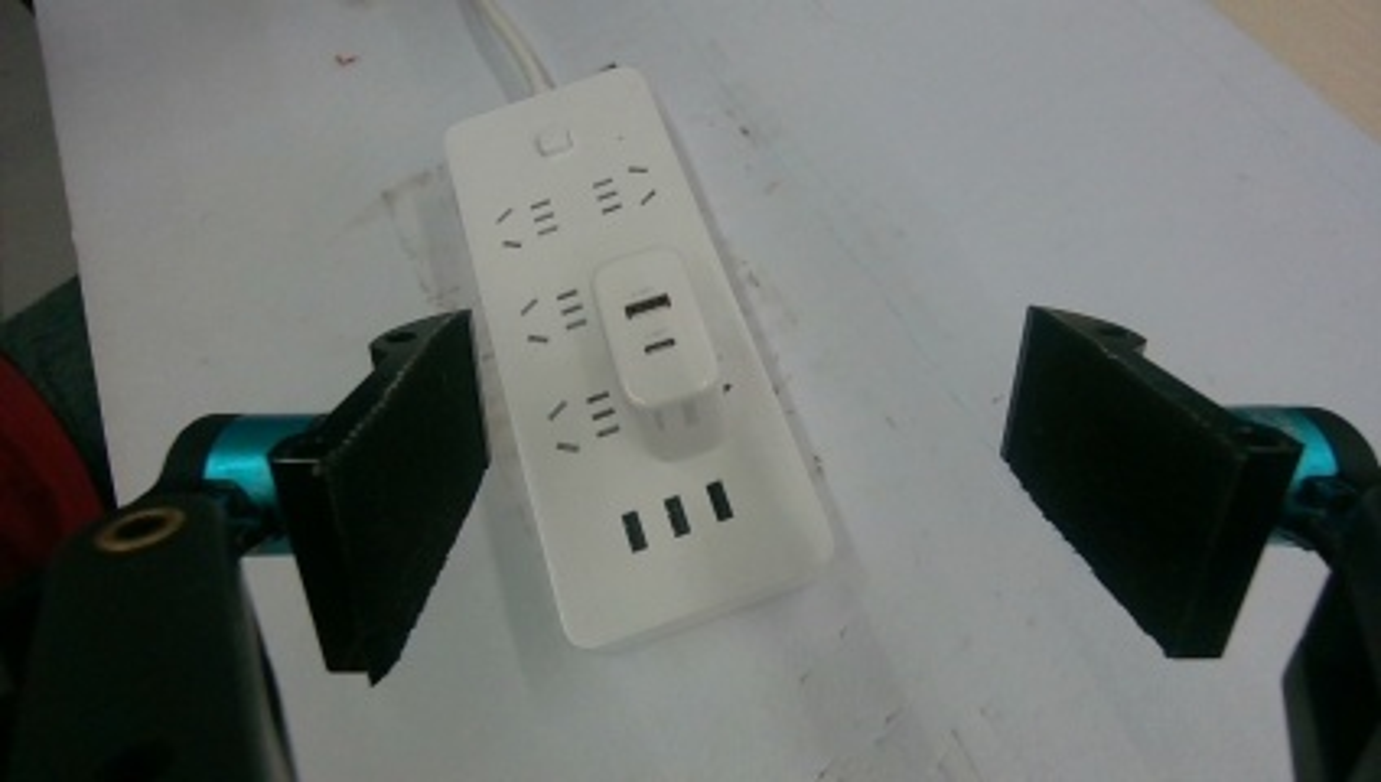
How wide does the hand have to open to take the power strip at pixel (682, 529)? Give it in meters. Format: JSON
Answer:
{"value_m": 0.085}
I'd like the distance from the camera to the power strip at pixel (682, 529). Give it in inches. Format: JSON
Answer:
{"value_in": 8.6}
